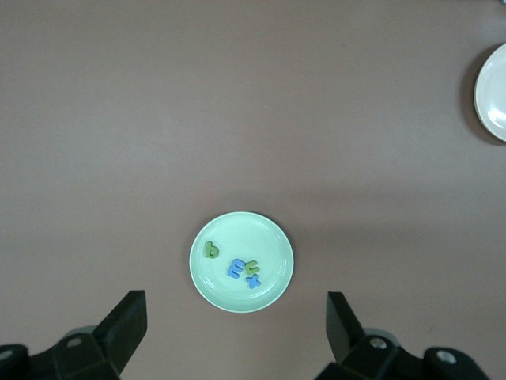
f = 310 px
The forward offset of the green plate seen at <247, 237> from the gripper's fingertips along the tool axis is 0.44m.
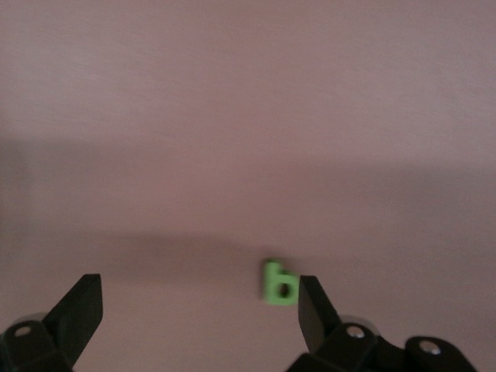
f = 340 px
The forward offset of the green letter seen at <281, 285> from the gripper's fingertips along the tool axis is 0.08m.
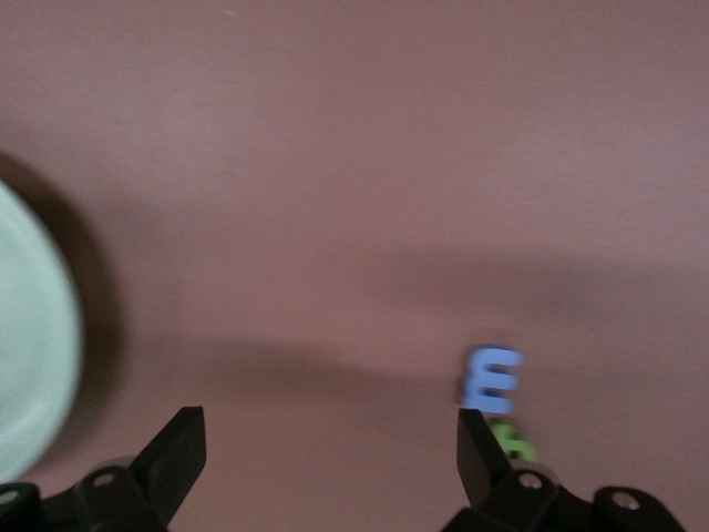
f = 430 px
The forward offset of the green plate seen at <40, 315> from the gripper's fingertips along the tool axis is 0.07m.
